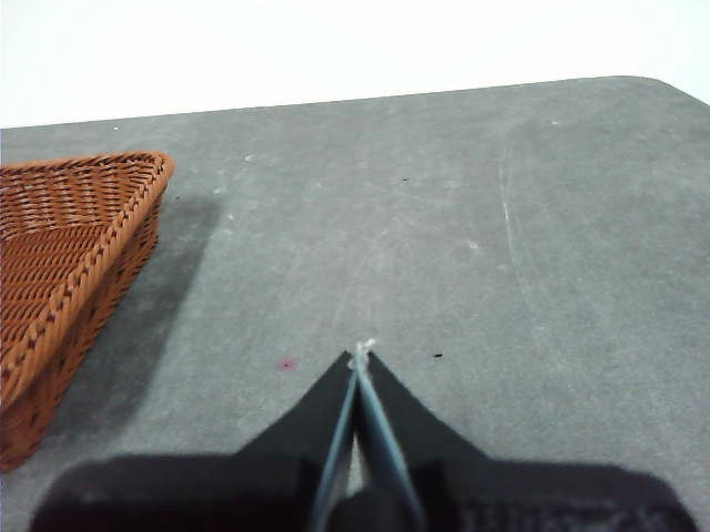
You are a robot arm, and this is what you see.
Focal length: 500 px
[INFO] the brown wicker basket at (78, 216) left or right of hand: Left
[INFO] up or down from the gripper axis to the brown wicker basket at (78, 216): Down
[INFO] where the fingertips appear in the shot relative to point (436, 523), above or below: Above
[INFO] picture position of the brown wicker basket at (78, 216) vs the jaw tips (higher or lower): Higher
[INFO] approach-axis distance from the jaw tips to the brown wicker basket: 290 millimetres
